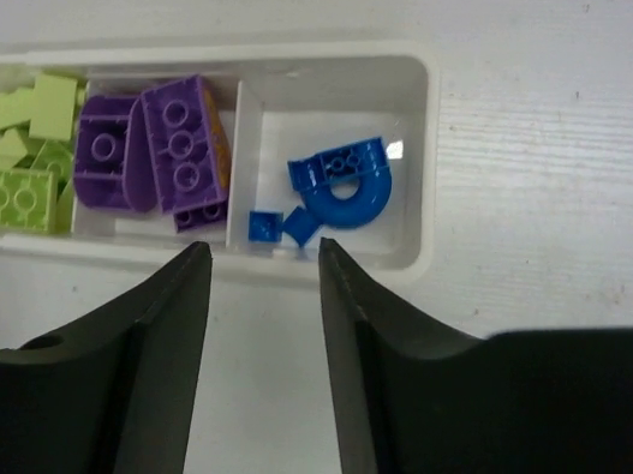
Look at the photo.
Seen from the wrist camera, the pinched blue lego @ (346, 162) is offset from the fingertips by 1.5 inches to the right.
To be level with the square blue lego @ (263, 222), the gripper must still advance 2.5 inches.
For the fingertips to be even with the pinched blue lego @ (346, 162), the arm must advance 3.0 inches.
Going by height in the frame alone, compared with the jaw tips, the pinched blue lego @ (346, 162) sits higher.
